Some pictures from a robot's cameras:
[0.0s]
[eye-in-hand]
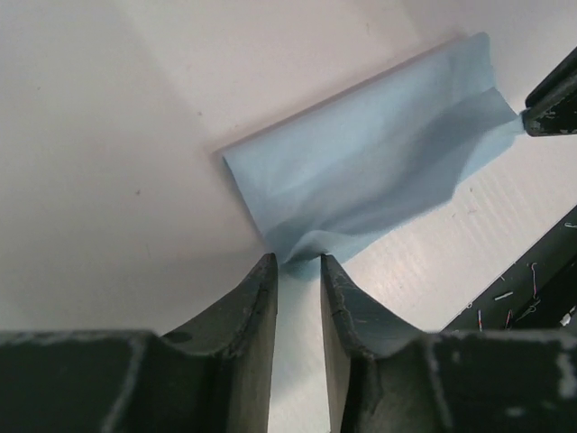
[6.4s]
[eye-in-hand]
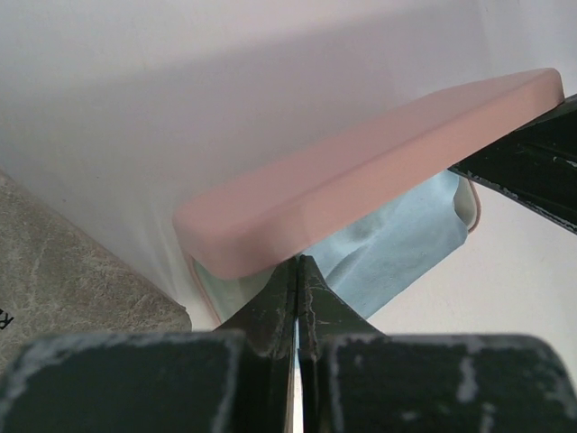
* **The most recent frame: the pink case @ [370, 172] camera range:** 0.113 metres
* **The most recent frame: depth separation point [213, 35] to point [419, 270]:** 0.033 metres
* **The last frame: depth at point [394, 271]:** 0.202 metres
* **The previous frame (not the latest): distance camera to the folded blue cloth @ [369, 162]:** 0.166 metres
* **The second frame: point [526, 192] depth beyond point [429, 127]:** 0.040 metres
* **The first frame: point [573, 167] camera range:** 0.200 metres
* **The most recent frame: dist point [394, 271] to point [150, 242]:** 0.121 metres
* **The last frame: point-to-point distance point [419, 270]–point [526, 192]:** 0.070 metres
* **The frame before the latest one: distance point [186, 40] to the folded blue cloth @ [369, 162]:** 0.087 metres
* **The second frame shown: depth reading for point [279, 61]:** 0.195 metres
